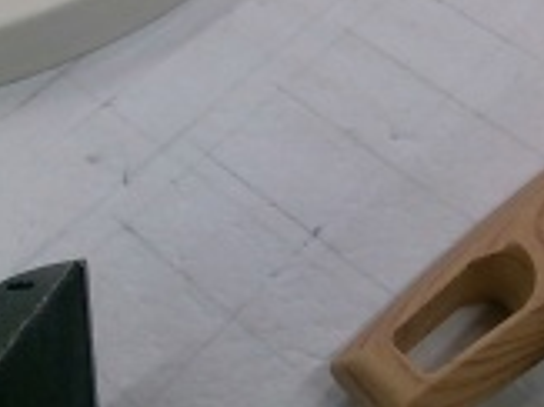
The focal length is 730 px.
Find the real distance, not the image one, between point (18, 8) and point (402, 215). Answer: 3.0 inches.
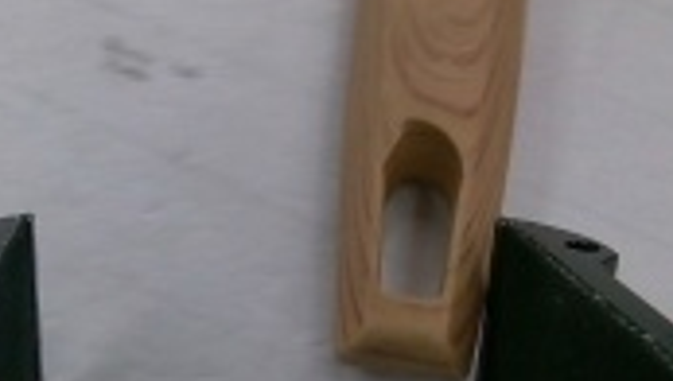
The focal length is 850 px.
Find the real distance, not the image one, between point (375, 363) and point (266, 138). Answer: 1.5 inches.
